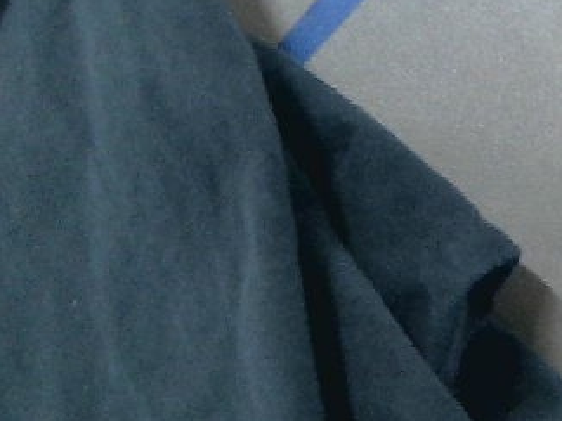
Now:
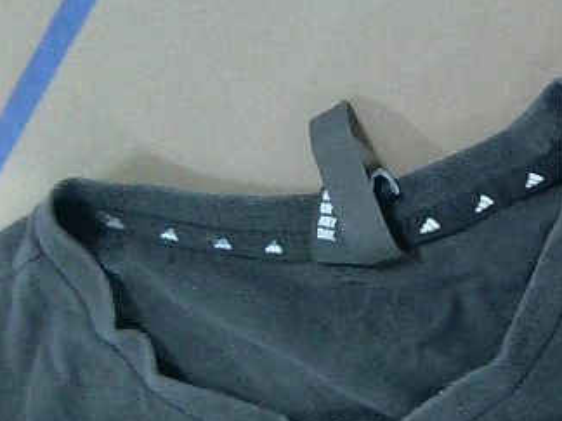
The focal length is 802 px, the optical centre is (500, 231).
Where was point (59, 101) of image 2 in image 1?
hidden
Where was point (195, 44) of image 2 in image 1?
[473, 74]
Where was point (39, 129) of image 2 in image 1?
hidden
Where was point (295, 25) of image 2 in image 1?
out of view
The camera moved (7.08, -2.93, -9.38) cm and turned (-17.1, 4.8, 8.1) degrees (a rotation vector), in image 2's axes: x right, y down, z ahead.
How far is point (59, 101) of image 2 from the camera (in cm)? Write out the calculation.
In image 1: hidden, so can't triangulate
Depth by eye ≈ 28.0 cm
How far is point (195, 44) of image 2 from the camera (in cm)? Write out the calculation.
In image 1: (473, 74)
Lens distortion: small
Without the rotation = (473, 74) rotated by (17.1, -4.8, -8.1) degrees = (355, -189)
Shift in y = -189 - 44 = -233 px
Pixels from centre = -189 - 231 = -420 px
Depth = (focal length * move down - pixels from centre * move ahead) / shift = (802 * (-2.93) - (-420) * (-9.38)) / (-233) = (-2349.86 - 3939.6) / (-233) = -6289.46 / (-233) = 27.0 cm
